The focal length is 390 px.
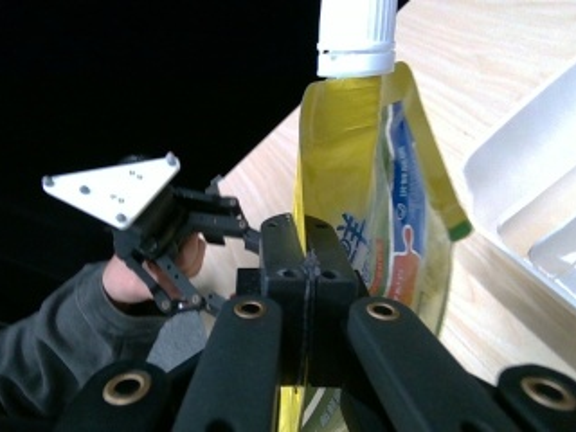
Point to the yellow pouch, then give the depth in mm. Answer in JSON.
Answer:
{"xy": [362, 189], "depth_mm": 136}

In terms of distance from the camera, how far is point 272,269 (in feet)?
0.280

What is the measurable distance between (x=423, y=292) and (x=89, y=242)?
1197 millimetres

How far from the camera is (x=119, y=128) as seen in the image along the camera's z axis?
1.003m

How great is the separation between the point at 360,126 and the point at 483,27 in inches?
15.83

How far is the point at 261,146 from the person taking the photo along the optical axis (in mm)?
551

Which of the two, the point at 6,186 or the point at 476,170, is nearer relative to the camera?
the point at 476,170

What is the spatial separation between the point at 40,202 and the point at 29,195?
3.5 cm

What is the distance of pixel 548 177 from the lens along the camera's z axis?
0.308 meters

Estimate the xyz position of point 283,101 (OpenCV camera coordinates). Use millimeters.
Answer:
(-15, -323, 1110)

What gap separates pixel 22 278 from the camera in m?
1.130

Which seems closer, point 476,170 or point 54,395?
point 476,170

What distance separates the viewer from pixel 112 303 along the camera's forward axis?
15.79 inches

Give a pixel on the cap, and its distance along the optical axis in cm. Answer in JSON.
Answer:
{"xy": [357, 35], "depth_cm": 11.0}

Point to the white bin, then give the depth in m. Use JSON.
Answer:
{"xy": [564, 207], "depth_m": 0.271}

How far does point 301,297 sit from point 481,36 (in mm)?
456

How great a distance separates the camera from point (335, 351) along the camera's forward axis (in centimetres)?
8.3

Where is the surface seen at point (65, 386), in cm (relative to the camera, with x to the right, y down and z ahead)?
(-25.5, 19.6, 42.6)

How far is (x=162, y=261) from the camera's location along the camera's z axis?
29.9 centimetres
